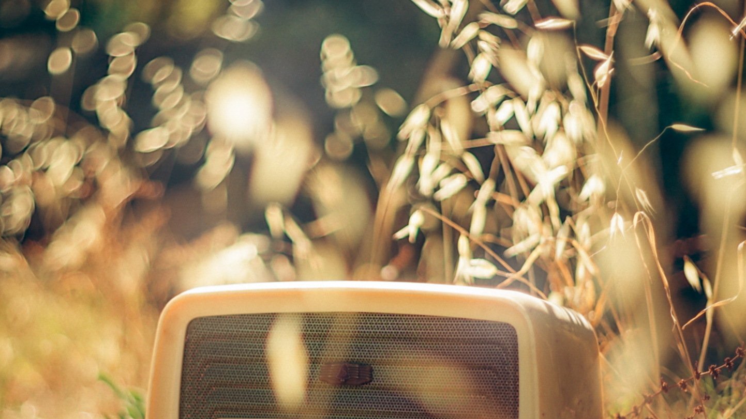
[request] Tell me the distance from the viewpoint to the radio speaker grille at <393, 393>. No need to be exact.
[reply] Approximately 101 centimetres.
